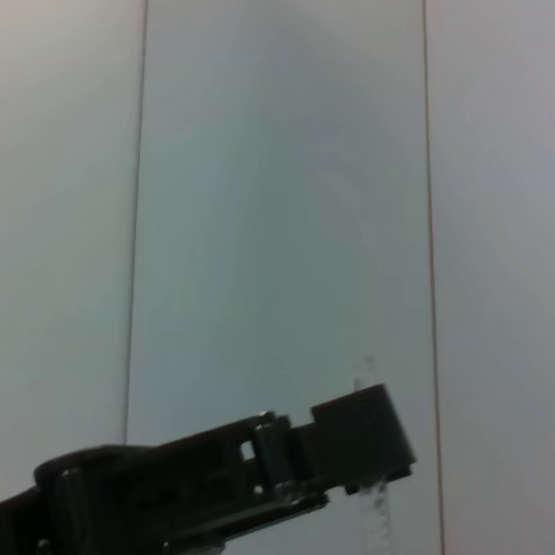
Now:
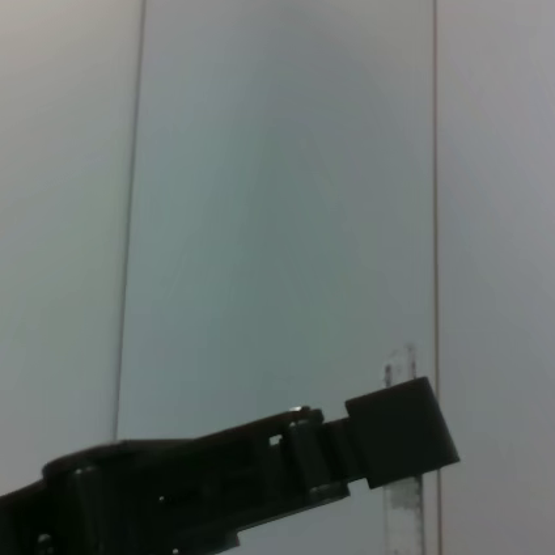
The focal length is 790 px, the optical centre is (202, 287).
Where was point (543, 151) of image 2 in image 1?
[525, 176]
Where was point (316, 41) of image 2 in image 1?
[307, 72]
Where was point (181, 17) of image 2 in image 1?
[177, 49]
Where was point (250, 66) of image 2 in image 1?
[245, 96]
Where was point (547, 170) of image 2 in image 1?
[529, 195]
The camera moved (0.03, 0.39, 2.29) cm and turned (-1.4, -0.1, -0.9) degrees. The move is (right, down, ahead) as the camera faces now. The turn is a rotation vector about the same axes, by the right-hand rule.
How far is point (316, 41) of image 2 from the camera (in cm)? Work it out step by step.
Same point in image 1: (307, 72)
Lens distortion: small
Without the rotation = (307, 72) rotated by (1.4, 0.1, 0.9) degrees = (313, 53)
Parallax in y = 53 − 41 = 12 px
Pixels from centre = 53 − 287 = -234 px
Depth = (focal length × move down − pixels from centre × move ahead) ÷ parallax = (790 × 0.39 − (-234) × 2.29) ÷ 12 = (308.1 − (-535.86)) ÷ 12 = 843.96 ÷ 12 = 70.3 cm
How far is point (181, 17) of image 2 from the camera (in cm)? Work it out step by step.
Same point in image 1: (177, 49)
Lens distortion: small
Without the rotation = (177, 49) rotated by (1.4, 0.1, 0.9) degrees = (182, 27)
Parallax in y = 27 − 17 = 10 px
Pixels from centre = 27 − 287 = -260 px
Depth = (focal length × move down − pixels from centre × move ahead) ÷ parallax = (790 × 0.39 − (-260) × 2.29) ÷ 10 = (308.1 − (-595.4)) ÷ 10 = 903.5 ÷ 10 = 90.3 cm
